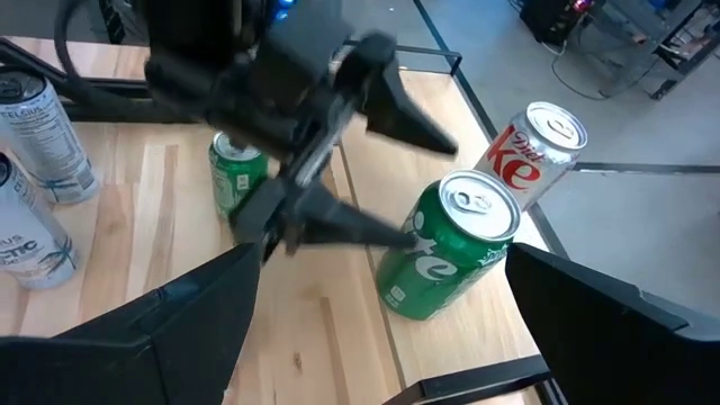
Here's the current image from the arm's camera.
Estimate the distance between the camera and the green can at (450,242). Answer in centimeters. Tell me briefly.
Looks like 21.3 cm.
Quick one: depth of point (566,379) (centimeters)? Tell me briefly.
It's about 8.2 cm away.
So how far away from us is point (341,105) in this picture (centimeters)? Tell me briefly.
25.0 cm or so.
